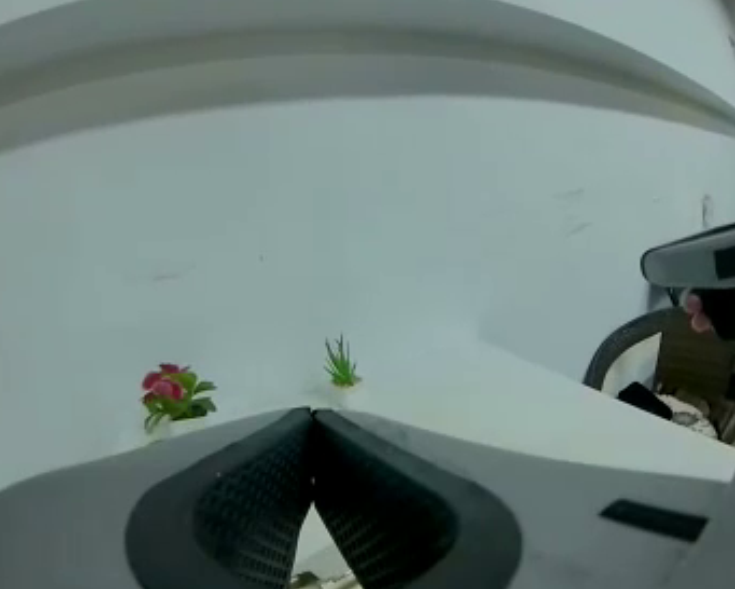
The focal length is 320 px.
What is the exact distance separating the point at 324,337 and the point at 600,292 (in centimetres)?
98.2

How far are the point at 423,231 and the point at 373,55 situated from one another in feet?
1.37

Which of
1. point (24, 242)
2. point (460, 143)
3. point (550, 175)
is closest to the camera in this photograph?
point (24, 242)

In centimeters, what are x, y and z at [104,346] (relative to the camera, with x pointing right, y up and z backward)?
(-50.1, -11.5, -50.8)

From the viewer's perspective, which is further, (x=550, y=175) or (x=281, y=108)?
(x=550, y=175)

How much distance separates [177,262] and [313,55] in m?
0.51

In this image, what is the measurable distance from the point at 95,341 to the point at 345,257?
0.54 meters

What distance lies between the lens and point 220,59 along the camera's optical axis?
1.628ft

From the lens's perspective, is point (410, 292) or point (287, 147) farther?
point (410, 292)

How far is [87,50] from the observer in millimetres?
371

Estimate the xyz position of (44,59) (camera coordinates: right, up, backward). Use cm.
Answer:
(-59.3, 43.5, -33.0)

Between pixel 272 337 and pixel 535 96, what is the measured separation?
96.7cm

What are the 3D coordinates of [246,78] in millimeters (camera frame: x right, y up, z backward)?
(-227, 424, -525)

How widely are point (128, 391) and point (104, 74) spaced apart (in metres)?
0.64

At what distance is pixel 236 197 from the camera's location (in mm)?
561

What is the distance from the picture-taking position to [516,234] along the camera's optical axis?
84.6cm

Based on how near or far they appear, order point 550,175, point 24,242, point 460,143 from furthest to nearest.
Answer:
1. point 550,175
2. point 460,143
3. point 24,242

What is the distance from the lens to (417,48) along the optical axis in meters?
0.65

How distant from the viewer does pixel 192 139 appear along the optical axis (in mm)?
508

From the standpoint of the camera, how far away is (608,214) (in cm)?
102.3

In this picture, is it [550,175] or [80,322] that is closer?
[80,322]

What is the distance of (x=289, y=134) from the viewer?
58.0 cm

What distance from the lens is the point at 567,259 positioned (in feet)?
3.12
